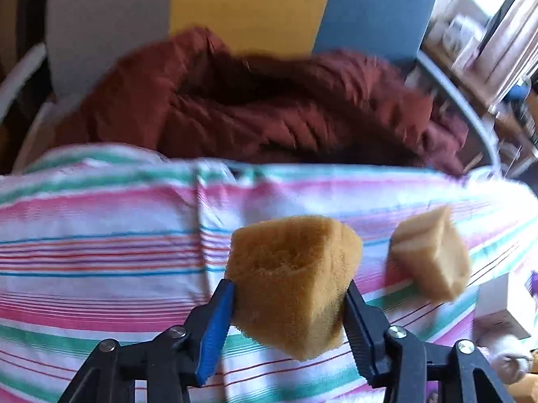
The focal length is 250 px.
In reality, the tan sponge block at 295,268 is 56 millimetres wide.
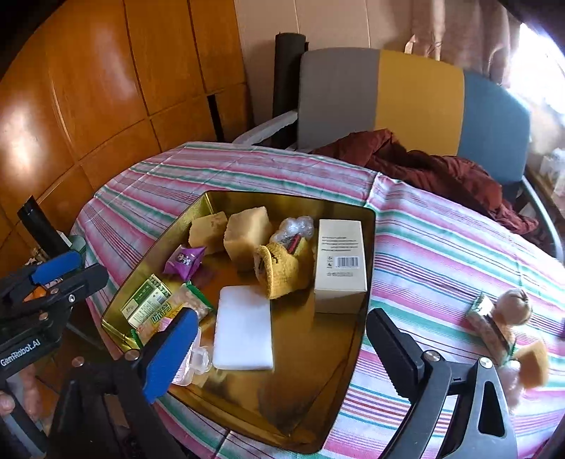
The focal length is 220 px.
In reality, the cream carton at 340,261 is 49 millimetres wide.
